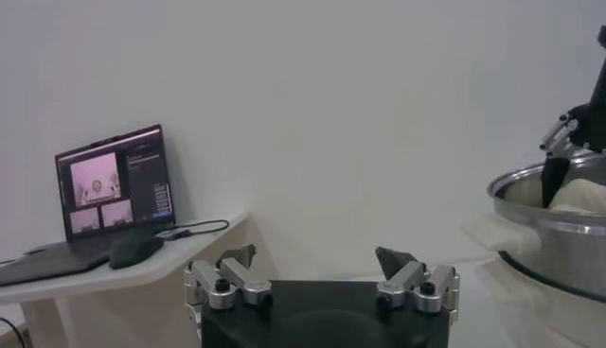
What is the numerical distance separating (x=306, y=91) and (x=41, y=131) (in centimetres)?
87.9

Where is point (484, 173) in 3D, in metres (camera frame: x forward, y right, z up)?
(0.634, 0.370, 0.011)

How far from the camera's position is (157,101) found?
33.70 inches

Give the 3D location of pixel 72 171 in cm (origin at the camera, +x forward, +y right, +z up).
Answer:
(92.9, -69.2, 2.3)

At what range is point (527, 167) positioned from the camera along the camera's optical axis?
43.6 centimetres

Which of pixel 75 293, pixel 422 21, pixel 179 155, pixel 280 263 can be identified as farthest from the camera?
pixel 179 155

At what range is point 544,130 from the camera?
601 millimetres

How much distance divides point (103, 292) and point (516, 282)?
1.08 m

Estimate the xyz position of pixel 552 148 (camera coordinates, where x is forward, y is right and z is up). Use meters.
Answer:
(0.365, 0.294, 0.036)

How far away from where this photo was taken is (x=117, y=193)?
0.87 m

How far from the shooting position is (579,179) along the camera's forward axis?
1.315 feet

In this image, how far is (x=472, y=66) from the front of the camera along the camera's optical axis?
0.63 metres

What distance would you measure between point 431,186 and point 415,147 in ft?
0.29

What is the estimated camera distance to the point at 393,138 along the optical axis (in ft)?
2.24

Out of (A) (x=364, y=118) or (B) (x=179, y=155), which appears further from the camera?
(B) (x=179, y=155)

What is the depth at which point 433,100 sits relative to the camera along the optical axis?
65.5cm

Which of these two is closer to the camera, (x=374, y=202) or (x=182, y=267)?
(x=374, y=202)

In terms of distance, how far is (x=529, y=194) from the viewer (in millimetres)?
426

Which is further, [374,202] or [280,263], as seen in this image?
[280,263]

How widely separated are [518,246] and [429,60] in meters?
0.49

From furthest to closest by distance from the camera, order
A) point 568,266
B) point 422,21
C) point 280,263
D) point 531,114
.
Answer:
point 280,263, point 422,21, point 531,114, point 568,266

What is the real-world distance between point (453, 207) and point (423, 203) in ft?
0.19

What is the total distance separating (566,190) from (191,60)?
0.83 m
